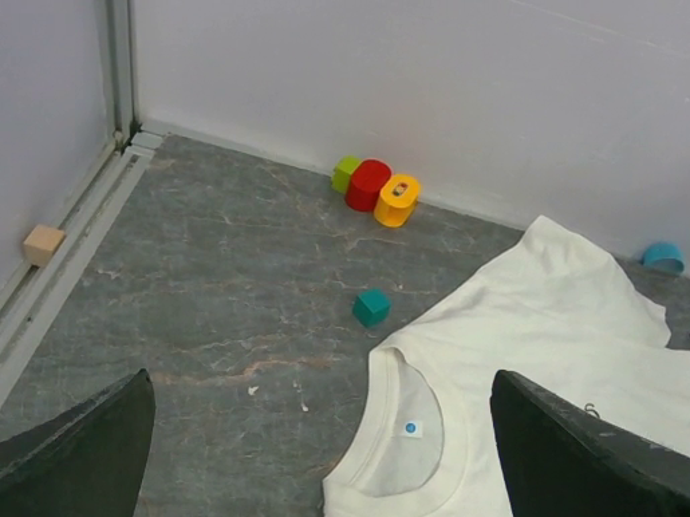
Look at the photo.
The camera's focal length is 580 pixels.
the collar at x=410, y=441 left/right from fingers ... 7.2 cm right
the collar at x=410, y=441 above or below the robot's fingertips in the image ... below
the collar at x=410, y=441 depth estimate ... 49.8 cm
